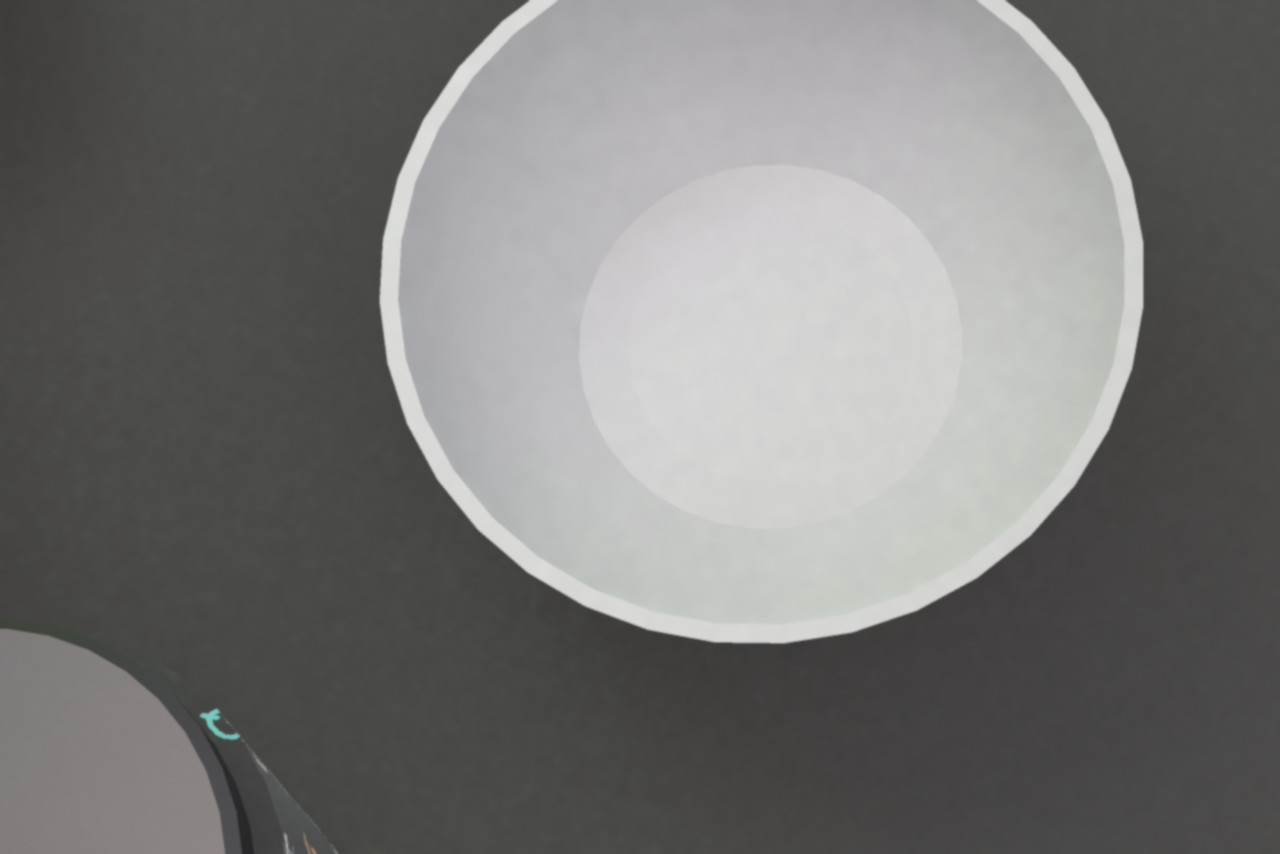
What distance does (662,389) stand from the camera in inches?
25.57

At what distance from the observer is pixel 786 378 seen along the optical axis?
64.8 centimetres

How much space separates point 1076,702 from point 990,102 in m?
0.10

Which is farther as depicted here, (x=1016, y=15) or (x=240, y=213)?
(x=240, y=213)

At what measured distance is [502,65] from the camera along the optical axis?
0.63 metres

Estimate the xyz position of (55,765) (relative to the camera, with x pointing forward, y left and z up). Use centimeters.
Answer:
(52.0, 8.1, -4.7)

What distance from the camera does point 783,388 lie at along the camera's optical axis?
648mm

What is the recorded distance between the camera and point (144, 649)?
0.65m

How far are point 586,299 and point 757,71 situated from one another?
50mm

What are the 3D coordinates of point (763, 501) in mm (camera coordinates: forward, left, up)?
(642, -21, -13)

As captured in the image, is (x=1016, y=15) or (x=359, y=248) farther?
(x=359, y=248)

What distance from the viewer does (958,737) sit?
632 mm

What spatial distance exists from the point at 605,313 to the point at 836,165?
4.8cm

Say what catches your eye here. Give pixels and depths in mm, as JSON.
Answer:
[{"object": "bowl", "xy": [761, 301], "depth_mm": 653}]

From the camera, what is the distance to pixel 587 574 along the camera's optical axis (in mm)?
612

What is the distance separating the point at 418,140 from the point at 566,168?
1.39 inches

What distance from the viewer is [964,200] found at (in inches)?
25.50
